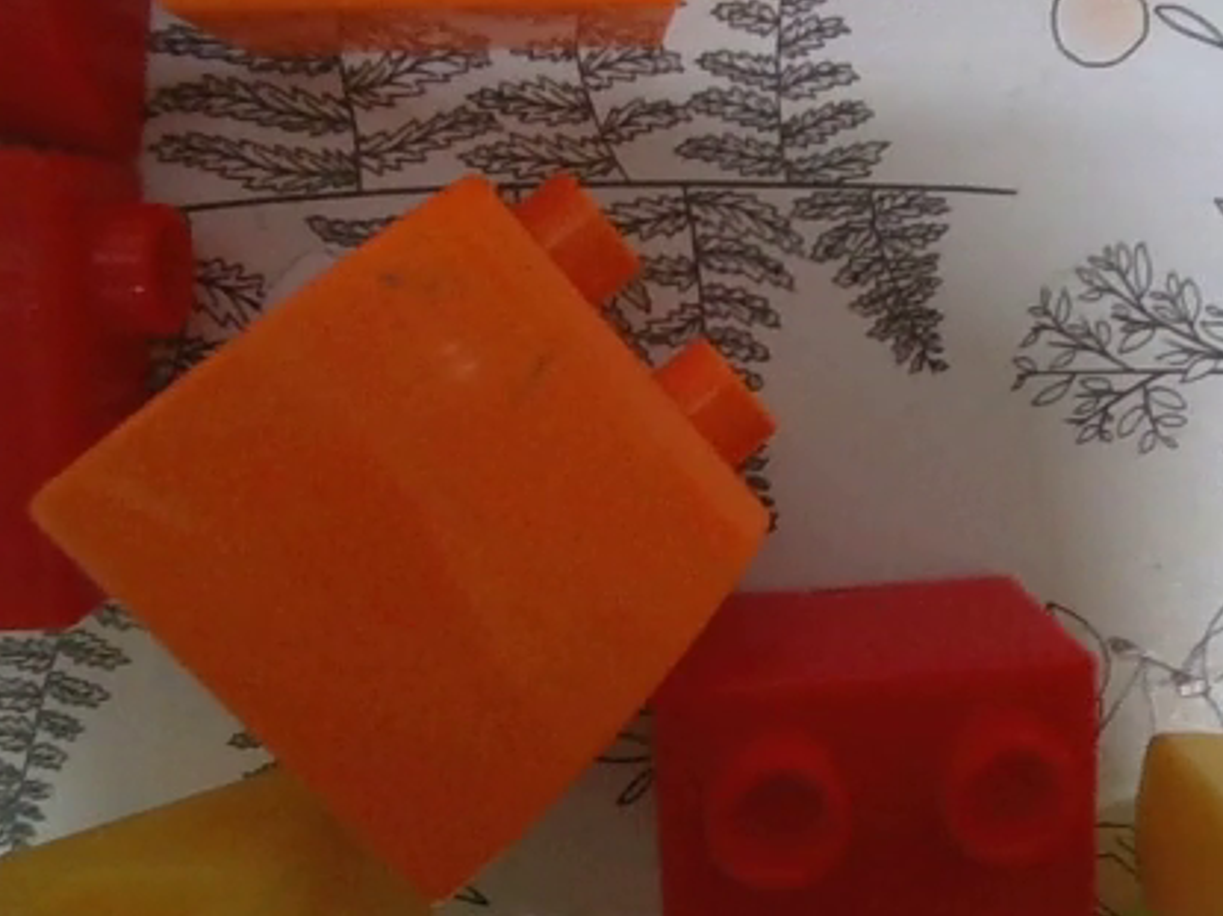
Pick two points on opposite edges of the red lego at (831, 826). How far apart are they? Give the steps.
Real size ~ 3.0 cm
Edge pixels: (661, 826), (1091, 826)
Size in pixels = 1091 - 661 = 430 px
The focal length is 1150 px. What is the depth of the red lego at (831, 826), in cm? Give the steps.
Distance from the camera = focal length * real size / size in pixels = 1150 * 3.0 / 430 = 8.0 cm
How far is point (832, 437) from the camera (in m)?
0.097
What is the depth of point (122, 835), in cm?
7.5
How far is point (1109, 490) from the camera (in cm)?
10.2
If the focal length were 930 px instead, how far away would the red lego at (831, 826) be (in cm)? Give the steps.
Distance from the camera = focal length * real size / size in pixels = 930 * 3.0 / 430 = 6.5 cm
